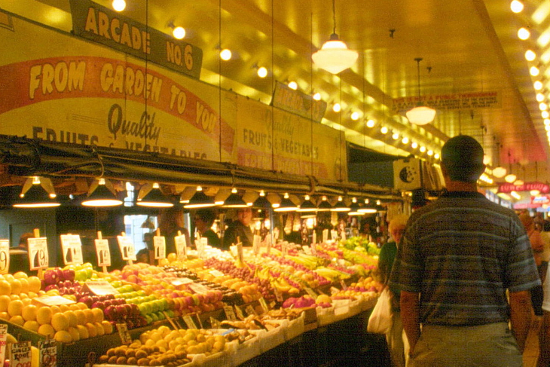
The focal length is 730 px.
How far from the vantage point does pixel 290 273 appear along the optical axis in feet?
33.3

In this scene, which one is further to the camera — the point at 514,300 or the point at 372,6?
the point at 372,6

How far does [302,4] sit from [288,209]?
3.88 metres

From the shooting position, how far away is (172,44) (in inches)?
307

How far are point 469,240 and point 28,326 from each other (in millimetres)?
3371

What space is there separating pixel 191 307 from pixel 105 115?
2.12 metres

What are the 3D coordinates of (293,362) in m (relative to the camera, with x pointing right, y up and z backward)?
(0.19, -1.88, -7.61)

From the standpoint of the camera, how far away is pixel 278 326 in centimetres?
709

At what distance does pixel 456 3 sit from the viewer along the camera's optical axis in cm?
938

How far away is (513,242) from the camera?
3721 mm

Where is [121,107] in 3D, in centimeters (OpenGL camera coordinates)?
(-147, 73, -694)

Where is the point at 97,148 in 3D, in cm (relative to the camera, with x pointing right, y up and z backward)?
(-123, 24, -502)

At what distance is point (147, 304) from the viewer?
676 centimetres

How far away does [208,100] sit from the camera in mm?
8441

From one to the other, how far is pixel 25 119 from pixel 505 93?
39.6ft

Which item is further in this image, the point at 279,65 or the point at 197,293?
the point at 279,65

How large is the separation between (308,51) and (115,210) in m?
5.74

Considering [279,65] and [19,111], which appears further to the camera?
[279,65]

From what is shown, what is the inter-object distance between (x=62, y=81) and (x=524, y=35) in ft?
19.6

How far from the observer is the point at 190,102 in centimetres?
809

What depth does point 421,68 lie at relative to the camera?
13.1 m

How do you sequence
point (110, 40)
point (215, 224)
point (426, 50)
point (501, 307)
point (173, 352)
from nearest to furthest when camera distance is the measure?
point (501, 307), point (173, 352), point (110, 40), point (426, 50), point (215, 224)

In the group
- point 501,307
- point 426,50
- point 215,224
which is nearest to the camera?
point 501,307
